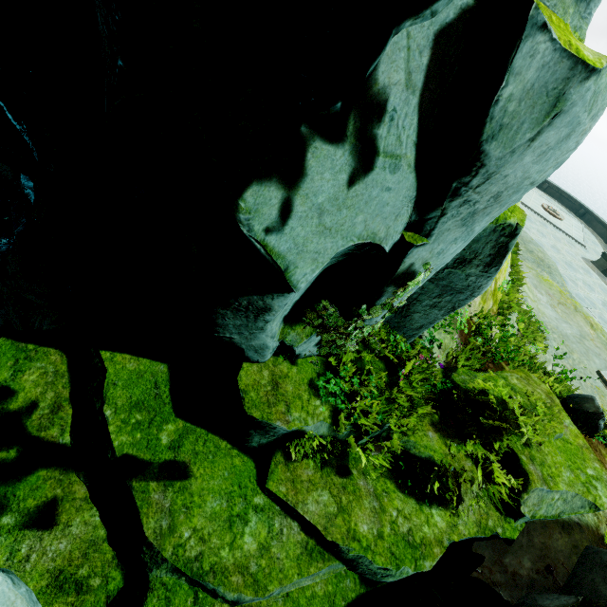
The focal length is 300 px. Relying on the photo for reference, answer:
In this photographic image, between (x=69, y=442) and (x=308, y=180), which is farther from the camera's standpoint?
(x=69, y=442)

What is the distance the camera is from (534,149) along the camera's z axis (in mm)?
2863

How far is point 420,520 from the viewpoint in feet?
14.8

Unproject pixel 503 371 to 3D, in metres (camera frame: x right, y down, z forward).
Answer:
(4.33, 1.47, 6.59)

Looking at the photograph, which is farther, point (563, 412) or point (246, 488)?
point (563, 412)

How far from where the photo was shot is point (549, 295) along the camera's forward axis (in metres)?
12.4

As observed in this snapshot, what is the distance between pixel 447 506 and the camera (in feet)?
15.4

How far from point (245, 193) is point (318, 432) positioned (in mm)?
3502

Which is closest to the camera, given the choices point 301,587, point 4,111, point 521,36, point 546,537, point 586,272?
point 521,36

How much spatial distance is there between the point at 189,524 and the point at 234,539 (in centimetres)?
60

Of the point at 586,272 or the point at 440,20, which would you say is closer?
the point at 440,20

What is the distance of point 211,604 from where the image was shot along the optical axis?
3.49 metres

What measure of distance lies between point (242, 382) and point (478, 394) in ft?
14.7

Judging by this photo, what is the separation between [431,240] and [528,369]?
6407mm

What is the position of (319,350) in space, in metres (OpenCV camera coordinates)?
(0.25, 0.74, 4.78)

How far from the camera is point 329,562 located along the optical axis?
4.05 metres

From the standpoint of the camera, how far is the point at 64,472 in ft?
12.8

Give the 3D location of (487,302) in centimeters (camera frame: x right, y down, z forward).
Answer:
(459, -4, 756)

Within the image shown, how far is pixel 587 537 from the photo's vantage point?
498 centimetres

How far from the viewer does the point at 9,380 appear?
14.0 feet

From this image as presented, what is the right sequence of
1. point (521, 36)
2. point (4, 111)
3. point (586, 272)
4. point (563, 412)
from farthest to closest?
point (586, 272)
point (563, 412)
point (4, 111)
point (521, 36)

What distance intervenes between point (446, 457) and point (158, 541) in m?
4.31

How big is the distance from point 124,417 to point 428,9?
210 inches
